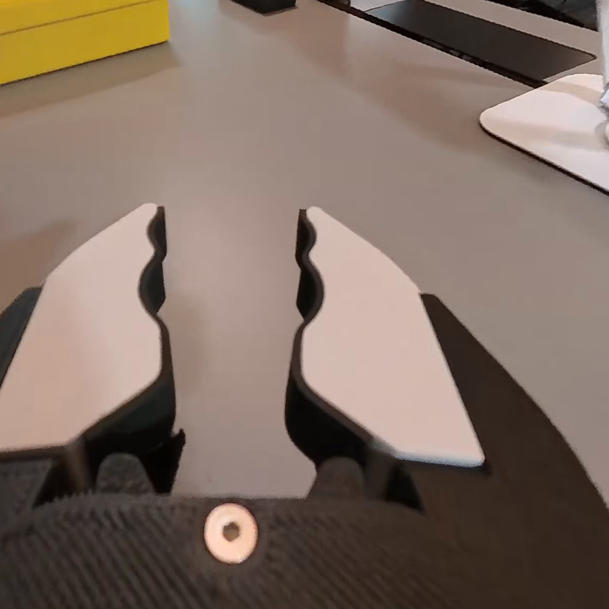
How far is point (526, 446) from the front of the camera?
76 mm

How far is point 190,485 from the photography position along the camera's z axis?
189 millimetres

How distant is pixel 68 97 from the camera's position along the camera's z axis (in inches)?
14.78

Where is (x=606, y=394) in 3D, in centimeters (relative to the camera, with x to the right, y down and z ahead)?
(13.3, 3.5, 23.5)

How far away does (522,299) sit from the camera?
0.867 ft

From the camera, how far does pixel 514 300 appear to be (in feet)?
0.866

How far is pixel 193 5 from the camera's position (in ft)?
1.799

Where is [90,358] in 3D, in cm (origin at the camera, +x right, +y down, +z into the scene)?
(-3.9, 0.9, 7.4)

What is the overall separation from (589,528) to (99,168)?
0.345 m

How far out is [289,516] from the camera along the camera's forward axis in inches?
2.27

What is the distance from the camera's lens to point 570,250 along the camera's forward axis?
29.1cm

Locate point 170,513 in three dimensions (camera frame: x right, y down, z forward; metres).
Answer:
(-0.017, 0.024, 0.055)

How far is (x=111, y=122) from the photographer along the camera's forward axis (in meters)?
0.350

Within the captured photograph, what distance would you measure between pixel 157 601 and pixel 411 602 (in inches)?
1.05
